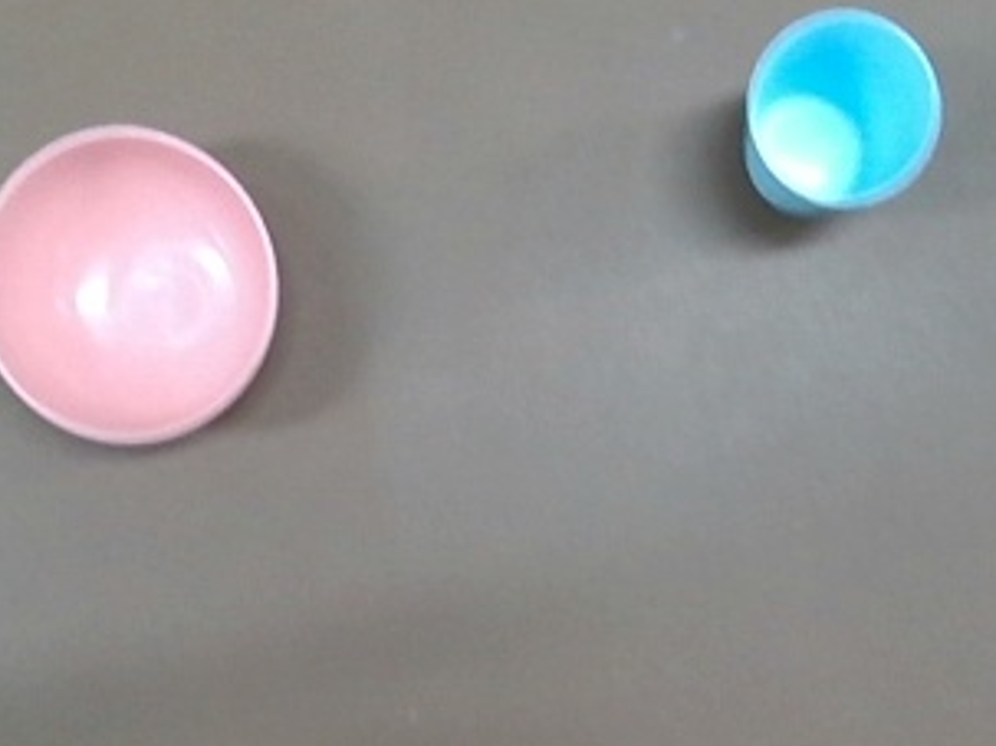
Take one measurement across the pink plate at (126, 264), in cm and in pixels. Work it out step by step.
Physical size ≈ 14.0 cm
Edges: (126, 126), (126, 442)
Size in the image = 442 − 126 = 316 px
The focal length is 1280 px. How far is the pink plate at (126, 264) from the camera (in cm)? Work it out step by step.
Depth = focal length × physical size / size in the image = 1280 × 14.0 / 316 = 56.7 cm
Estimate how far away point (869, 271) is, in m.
0.603
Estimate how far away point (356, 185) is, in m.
0.604
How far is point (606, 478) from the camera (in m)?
0.612
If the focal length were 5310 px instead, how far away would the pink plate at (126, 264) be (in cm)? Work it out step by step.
Depth = focal length × physical size / size in the image = 5310 × 14.0 / 316 = 235.3 cm
